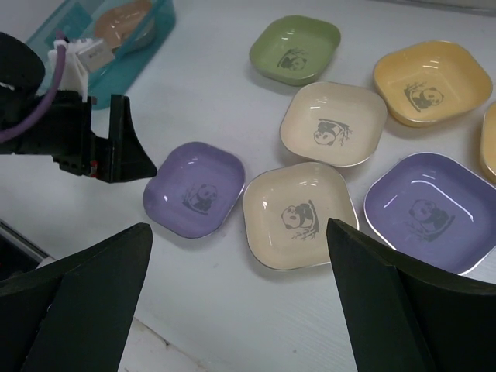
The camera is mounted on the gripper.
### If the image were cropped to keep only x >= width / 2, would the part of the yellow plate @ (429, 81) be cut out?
No.

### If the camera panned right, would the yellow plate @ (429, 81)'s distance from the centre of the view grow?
No.

